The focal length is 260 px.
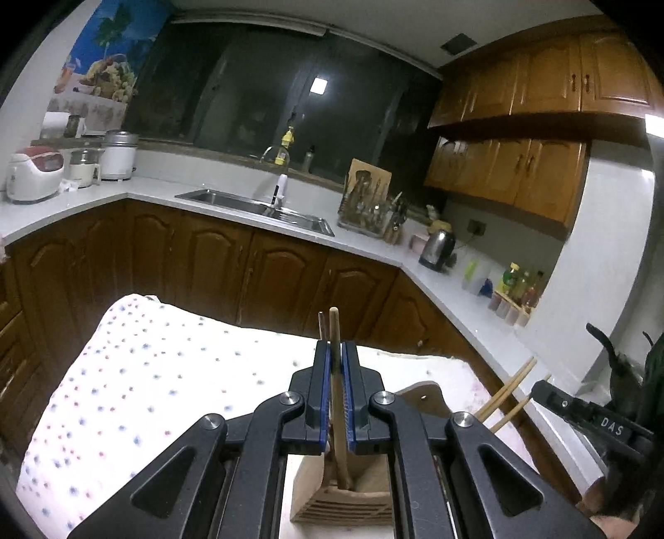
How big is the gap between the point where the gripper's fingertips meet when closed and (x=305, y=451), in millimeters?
63

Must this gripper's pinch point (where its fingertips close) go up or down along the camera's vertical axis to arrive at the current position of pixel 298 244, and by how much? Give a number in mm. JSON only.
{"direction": "up", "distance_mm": 182}

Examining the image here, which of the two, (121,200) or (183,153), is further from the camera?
(183,153)

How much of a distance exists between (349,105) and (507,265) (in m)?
1.421

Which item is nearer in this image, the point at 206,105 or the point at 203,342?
the point at 203,342

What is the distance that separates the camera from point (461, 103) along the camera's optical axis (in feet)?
3.873

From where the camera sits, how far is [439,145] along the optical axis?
158.1 cm

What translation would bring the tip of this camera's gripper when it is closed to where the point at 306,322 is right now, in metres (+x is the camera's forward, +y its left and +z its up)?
(1.019, 0.092, -0.154)

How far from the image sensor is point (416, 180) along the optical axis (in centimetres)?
169.1

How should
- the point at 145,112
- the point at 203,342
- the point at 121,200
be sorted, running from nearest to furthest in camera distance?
1. the point at 203,342
2. the point at 121,200
3. the point at 145,112

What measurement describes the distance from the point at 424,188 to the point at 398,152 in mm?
319

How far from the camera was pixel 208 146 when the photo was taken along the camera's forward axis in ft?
5.107

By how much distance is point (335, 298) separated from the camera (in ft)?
3.725

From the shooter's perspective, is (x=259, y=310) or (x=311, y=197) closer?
(x=259, y=310)

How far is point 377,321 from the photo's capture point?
3.909ft

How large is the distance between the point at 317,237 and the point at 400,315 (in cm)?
50.4

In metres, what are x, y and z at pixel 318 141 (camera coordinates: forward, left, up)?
(1.576, 0.064, 0.926)

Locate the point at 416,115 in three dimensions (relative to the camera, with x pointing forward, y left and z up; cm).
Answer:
(151.3, -63.3, 117.0)

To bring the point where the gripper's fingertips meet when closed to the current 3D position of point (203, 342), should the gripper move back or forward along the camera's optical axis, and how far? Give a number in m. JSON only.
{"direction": "forward", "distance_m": 0.212}

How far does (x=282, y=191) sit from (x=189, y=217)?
640 mm

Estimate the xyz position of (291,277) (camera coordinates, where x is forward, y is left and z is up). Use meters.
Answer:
(1.102, 0.152, 0.011)

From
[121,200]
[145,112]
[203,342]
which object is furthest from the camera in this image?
[145,112]

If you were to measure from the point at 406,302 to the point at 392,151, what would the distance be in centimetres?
110.7

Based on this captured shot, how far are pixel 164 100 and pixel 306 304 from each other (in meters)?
1.824

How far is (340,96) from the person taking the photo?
147.8cm

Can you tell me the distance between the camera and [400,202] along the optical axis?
63.85 inches

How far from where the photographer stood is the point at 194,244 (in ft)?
3.437
